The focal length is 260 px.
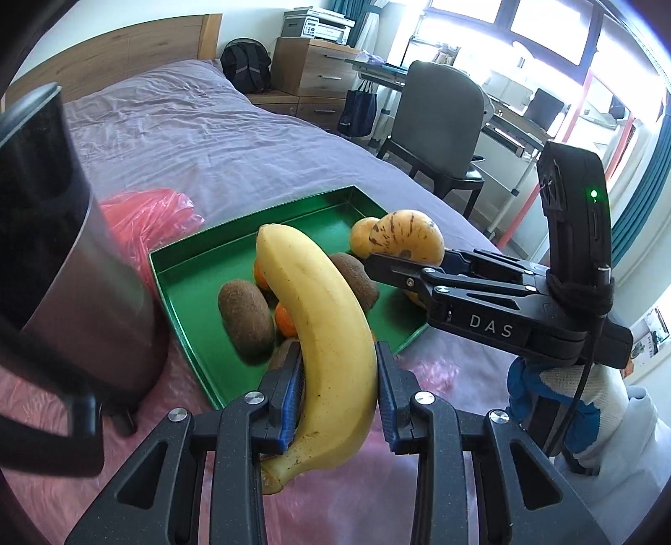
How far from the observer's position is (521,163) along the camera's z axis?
1.07 metres

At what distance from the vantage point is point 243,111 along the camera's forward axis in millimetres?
625

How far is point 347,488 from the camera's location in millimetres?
148

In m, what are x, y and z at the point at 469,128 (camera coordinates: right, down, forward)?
(0.504, -0.589, 0.753)

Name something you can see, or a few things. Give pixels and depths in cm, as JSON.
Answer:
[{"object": "grey chair", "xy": [436, 126], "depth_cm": 84.8}, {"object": "yellow banana", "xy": [322, 326], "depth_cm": 10.1}, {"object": "green tray", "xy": [196, 268], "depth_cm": 25.4}, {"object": "melon", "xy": [406, 234], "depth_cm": 16.0}]

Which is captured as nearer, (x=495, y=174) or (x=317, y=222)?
(x=317, y=222)

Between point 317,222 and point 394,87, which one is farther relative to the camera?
point 394,87

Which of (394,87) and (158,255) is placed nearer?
(158,255)

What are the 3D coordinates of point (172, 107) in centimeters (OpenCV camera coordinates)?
(-56.1, -60.4, 59.3)

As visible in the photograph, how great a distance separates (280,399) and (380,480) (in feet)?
0.49

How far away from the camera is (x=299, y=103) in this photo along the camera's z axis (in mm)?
1347

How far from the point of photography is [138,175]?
0.33 meters

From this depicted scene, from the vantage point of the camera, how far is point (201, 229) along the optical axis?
0.28 m

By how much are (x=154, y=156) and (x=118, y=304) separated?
433 millimetres

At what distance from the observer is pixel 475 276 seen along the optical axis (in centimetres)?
17.8

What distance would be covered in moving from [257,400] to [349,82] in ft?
6.57

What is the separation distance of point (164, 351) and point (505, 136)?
49.32 inches

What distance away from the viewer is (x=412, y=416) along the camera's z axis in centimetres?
7.3
